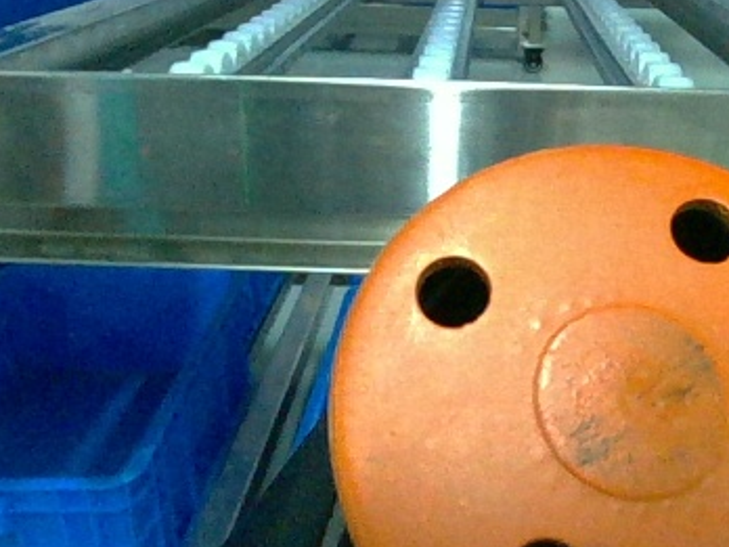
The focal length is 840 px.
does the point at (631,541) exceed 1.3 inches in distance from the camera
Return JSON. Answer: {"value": true}
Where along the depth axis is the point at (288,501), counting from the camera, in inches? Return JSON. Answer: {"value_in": 3.0}
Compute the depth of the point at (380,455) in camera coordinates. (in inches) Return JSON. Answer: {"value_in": 2.6}
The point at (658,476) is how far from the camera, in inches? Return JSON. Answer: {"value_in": 2.5}
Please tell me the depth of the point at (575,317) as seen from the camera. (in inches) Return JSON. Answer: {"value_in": 2.6}
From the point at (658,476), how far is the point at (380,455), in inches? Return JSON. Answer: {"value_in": 0.8}
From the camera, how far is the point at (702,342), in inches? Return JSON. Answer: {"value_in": 2.5}
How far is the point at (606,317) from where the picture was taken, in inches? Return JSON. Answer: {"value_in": 2.5}
